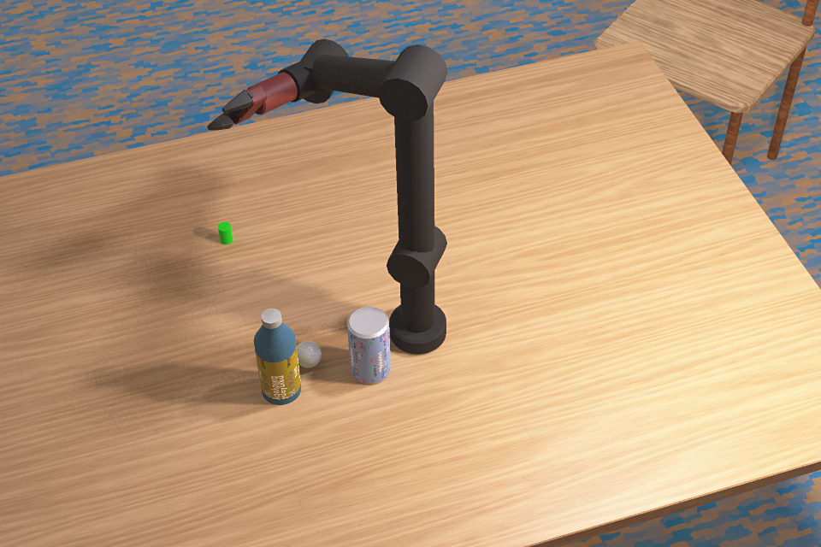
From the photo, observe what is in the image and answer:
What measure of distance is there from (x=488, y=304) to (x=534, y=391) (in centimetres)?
19.9

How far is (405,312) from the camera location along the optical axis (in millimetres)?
2070

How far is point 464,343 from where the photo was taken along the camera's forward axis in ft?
6.968

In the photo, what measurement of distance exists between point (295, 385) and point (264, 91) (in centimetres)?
46.4

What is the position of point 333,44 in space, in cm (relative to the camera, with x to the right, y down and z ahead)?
(-12.5, -37.2, 206.9)

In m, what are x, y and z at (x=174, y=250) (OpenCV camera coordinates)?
(-0.421, -0.040, 2.276)

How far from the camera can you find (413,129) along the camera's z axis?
1.774m

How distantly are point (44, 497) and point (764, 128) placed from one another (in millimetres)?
2488

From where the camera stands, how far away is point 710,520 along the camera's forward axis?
2814 millimetres

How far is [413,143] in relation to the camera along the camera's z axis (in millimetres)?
1792

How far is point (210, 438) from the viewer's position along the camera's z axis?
1.998 m

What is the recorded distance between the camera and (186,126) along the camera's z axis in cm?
373.6

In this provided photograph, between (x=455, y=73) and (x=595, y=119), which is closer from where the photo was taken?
(x=595, y=119)

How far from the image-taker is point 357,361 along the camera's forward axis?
2.029m

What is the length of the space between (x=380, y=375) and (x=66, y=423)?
1.652ft

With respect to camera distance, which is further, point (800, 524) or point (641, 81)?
point (800, 524)

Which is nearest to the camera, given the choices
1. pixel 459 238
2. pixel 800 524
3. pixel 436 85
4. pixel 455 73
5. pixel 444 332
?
pixel 436 85

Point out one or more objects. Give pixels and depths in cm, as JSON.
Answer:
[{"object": "can", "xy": [369, 344], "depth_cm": 199.1}, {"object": "cylinder", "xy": [225, 232], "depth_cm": 226.3}]
